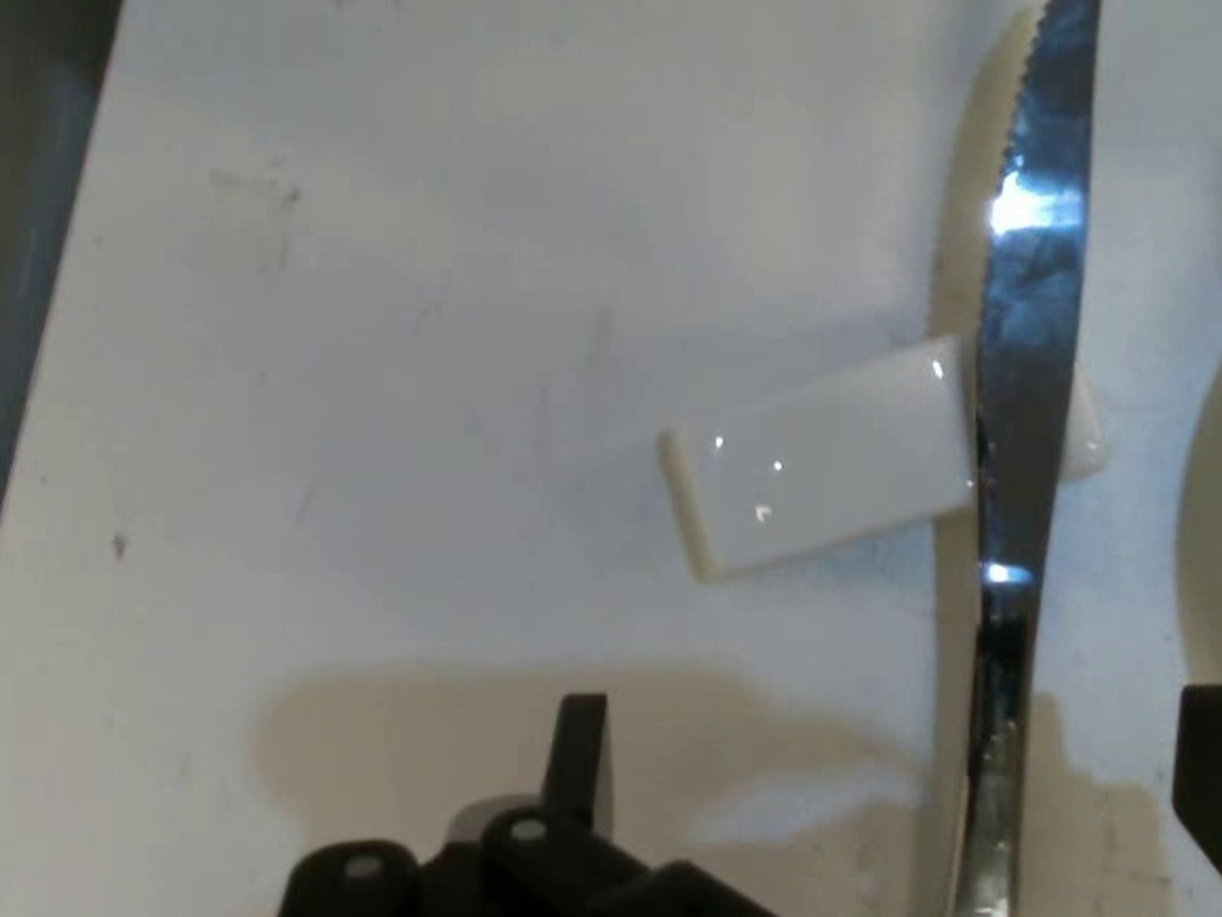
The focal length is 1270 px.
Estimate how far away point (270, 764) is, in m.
0.25
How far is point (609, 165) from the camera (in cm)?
25.4
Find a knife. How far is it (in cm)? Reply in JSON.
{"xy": [1039, 211], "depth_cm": 22.4}
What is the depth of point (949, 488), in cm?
22.8
